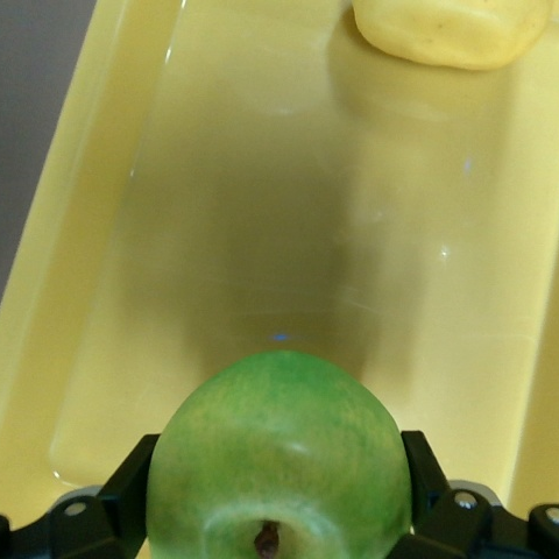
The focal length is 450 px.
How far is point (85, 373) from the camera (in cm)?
20.7
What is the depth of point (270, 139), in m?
0.224
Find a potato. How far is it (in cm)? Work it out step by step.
Position in the image: (459, 34)
Endpoints: (363, 34), (539, 34)
Size in the image = 539 - 363 = 176 px
Physical size ≈ 8.3 cm
Depth = focal length · physical size / size in the image = 450 · 8.3 / 176 = 21.2 cm
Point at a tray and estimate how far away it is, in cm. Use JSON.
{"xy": [262, 183], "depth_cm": 22.2}
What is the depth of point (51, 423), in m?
0.200
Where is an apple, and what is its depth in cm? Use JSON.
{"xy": [278, 462], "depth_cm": 11.6}
